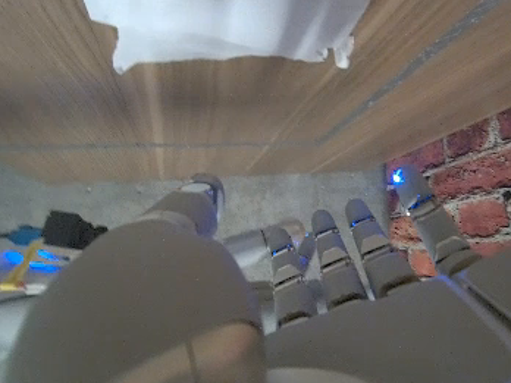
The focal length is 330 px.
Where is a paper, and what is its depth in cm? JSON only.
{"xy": [220, 12], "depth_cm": 22.9}
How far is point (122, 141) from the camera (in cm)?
45.6
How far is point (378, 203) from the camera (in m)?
0.856
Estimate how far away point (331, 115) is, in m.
0.444
